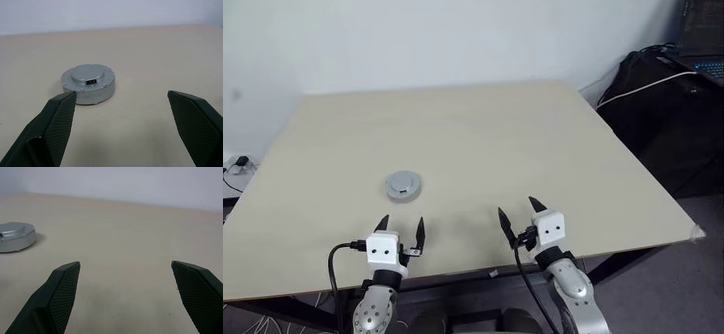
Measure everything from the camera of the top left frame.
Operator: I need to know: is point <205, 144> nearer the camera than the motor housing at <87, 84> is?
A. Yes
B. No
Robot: A
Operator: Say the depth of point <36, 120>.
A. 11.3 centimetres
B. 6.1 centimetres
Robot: B
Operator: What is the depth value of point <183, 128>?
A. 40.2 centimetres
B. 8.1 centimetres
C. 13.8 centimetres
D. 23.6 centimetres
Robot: B
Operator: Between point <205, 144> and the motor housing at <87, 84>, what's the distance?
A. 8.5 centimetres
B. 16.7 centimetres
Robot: B
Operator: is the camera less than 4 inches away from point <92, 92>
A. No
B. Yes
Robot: A
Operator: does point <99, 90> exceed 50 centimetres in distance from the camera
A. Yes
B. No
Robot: B
